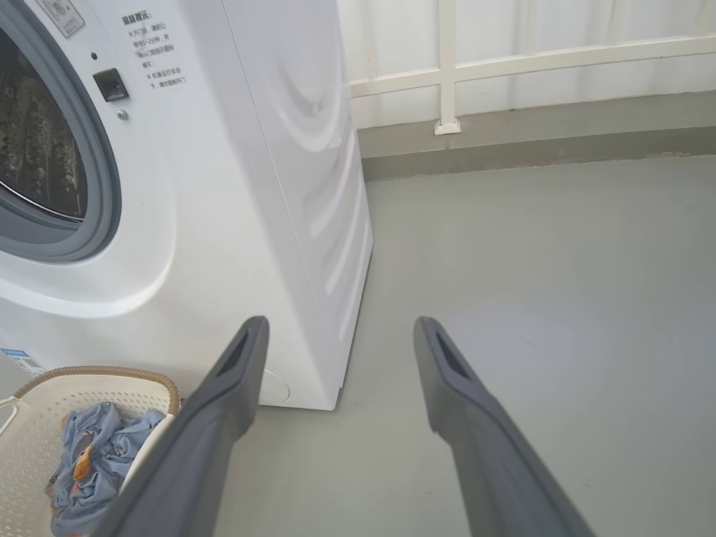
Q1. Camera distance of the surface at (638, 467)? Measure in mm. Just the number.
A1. 401

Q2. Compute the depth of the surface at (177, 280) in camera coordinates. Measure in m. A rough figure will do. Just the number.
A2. 0.36

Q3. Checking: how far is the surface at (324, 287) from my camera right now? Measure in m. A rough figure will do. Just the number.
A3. 0.45

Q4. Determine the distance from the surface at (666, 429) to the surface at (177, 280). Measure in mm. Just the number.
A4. 556

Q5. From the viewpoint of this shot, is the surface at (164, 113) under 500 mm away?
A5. Yes

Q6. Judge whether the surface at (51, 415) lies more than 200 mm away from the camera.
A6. Yes

